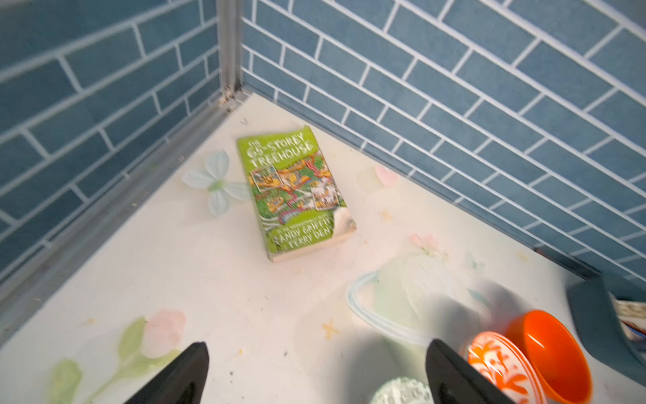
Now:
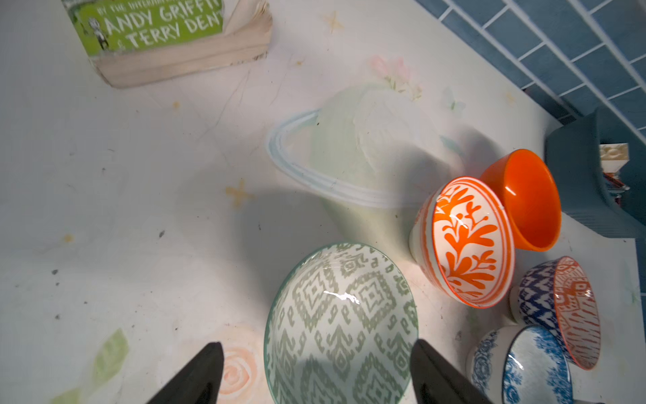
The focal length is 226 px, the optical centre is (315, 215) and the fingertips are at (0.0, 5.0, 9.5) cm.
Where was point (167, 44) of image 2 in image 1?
[305, 245]
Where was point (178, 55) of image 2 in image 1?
[308, 248]
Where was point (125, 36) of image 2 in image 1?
[287, 242]
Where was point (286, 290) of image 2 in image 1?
out of view
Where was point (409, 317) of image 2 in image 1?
out of view
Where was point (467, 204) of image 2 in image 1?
[497, 352]
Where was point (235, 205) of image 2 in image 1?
[327, 337]
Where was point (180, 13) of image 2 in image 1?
[312, 229]
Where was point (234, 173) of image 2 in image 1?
[327, 314]
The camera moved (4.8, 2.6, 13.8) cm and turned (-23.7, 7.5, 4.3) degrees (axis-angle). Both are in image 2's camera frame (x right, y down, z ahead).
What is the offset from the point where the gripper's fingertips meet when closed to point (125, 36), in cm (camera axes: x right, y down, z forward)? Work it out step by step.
Same point in image 1: (287, 242)
Lens distortion: small
Without the rotation = (287, 242) rotated by (23.7, -7.5, -4.3) degrees = (253, 149)
Disparity in x = 253 - 125 = 128 px
Pixels from centre = 253 - 315 = -62 px
Depth = (focal length × move right - pixels from centre × move ahead) / disparity = (226 × 4.8 - (-62) × 13.8) / 128 = (1084.8 - (-855.6)) / 128 = 1940.4 / 128 = 15.2 cm
Right of the camera ≈ -12.8 cm
Down from the camera ≈ -11.3 cm
From the fingertips = (right, down, depth) - fingertips = (-12.8, -11.3, 15.2) - (0.0, 5.0, 9.5) = (-12.8, -16.3, 5.7) cm
If I closed now, would that point be between the fingertips? no
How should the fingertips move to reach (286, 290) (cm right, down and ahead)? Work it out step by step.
Same point in image 1: out of view, so can't triangulate
Depth by eye ≈ 15.9 cm
Right of the camera ≈ -2.1 cm
Down from the camera ≈ 4.9 cm
From the fingertips = (right, down, depth) - fingertips = (-2.1, 4.9, 15.9) - (0.0, 5.0, 9.5) = (-2.1, -0.1, 6.4) cm
If I closed now, would that point be between the fingertips? no
